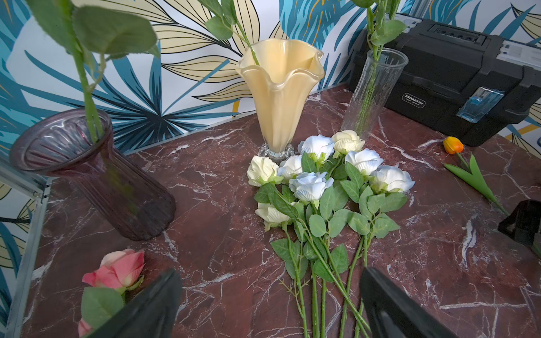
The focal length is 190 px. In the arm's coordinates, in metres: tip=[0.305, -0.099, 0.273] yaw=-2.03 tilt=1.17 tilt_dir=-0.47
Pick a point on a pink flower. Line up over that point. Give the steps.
Pink flower: at (119, 267)
Going straight down, the gripper lands at: (265, 317)
Offset right in the picture ~ -0.225 m
Offset up in the picture ~ 0.055 m
Picture right, in the arm's axes = (cos(yaw), sin(yaw)) = (cos(-2.03), sin(-2.03)) = (-0.443, -0.896)
Picture up, in the arm's axes = (-sin(yaw), cos(yaw)) = (0.896, -0.443)
Move = offset right * picture right + offset up * picture up = -0.225 * (-0.443, -0.896) + 0.055 * (0.896, -0.443) = (0.149, 0.177) m
Target = tip + move = (0.305, -0.099) + (0.149, 0.177) = (0.454, 0.078) m
Distance to move = sqrt(0.149**2 + 0.177**2) = 0.231 m
Lined up to begin with (within 0.02 m)? 0.231 >= 0.02, so no
